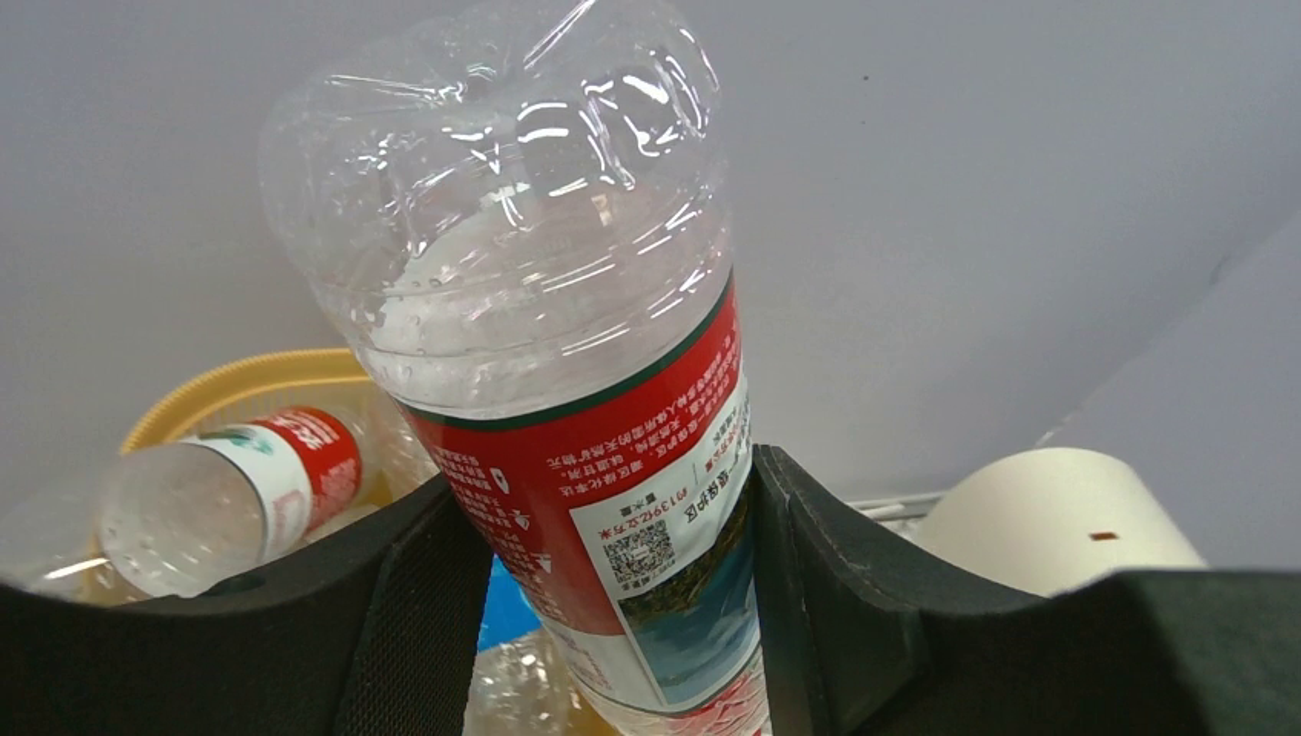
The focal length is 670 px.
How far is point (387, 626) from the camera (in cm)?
7.8
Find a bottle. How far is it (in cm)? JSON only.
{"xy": [214, 499], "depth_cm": 24.4}
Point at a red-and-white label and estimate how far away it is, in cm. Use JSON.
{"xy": [295, 453], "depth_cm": 28.1}
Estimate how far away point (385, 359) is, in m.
0.085
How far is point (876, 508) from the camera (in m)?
0.881
